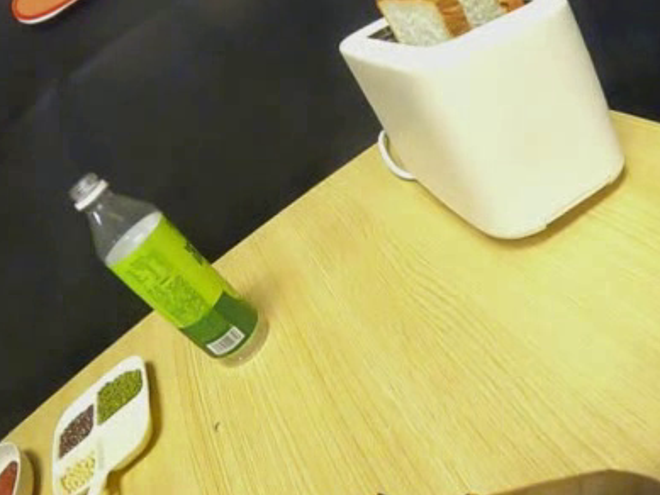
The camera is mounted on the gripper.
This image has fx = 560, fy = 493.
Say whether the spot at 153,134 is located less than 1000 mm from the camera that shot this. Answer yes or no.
Yes
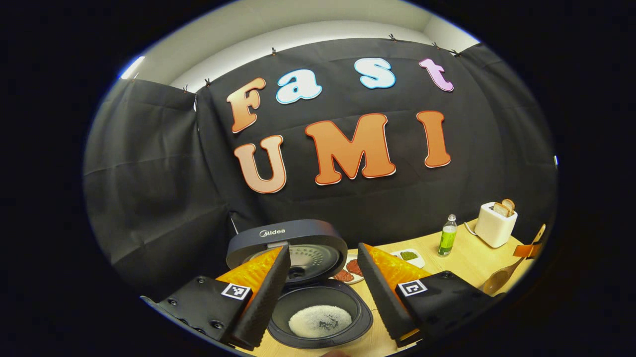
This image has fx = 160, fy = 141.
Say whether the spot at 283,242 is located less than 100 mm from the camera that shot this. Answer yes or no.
No
